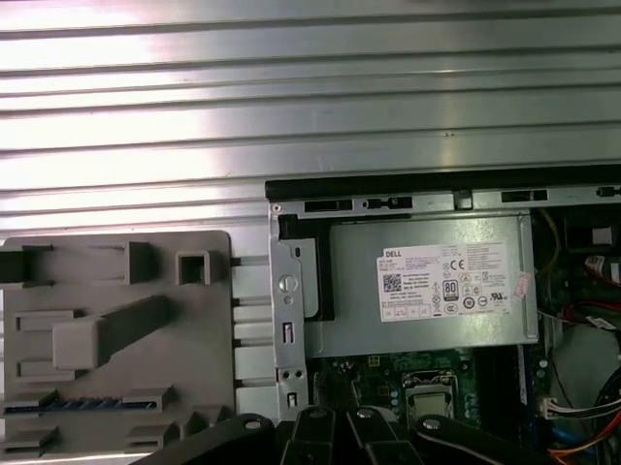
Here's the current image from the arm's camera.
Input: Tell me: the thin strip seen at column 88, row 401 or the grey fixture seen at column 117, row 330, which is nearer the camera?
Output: Looks like the grey fixture.
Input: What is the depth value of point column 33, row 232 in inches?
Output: It's 14.8 inches away.
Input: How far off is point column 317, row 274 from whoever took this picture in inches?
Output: Roughly 8.3 inches from the viewpoint.
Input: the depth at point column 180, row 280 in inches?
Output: 13.1 inches or so.
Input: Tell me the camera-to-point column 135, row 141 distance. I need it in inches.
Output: Depth: 14.9 inches.
